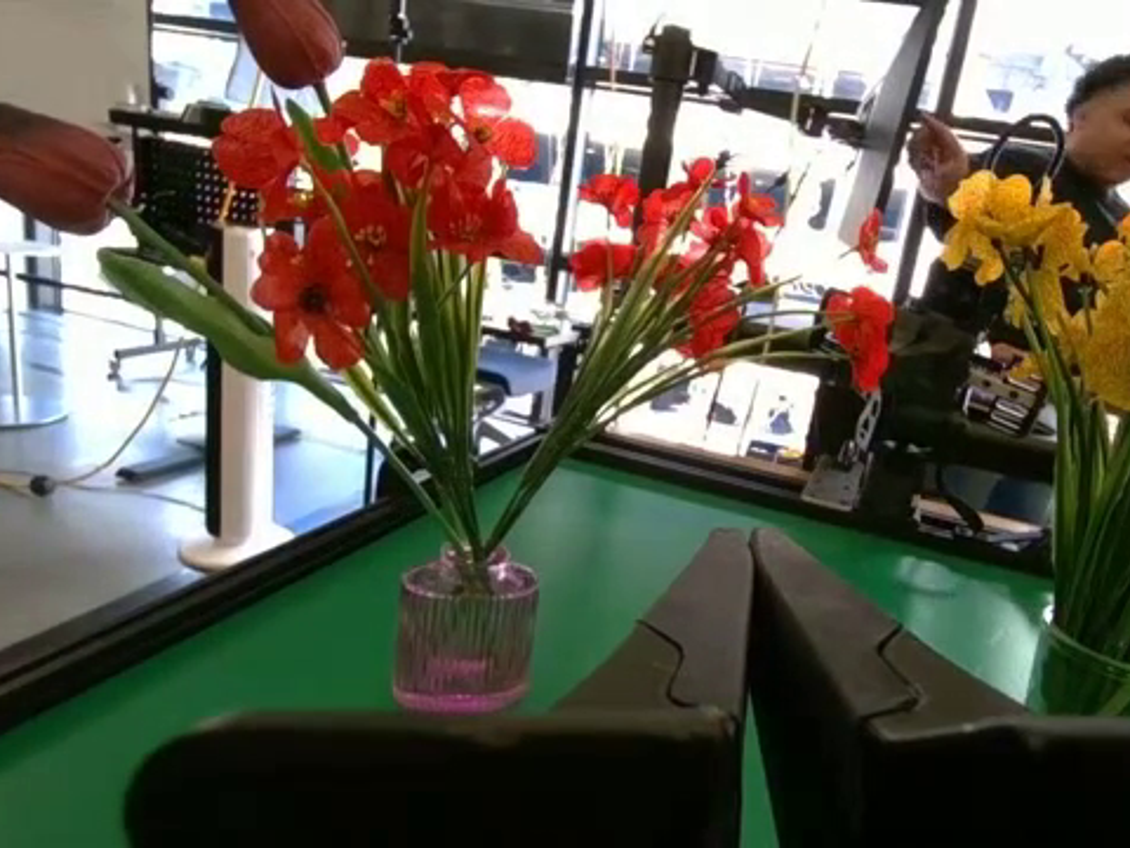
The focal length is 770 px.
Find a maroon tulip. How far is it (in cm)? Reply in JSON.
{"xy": [50, 168], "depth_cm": 25.8}
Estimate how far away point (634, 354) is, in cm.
37.0
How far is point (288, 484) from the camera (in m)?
2.67
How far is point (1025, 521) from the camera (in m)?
0.78
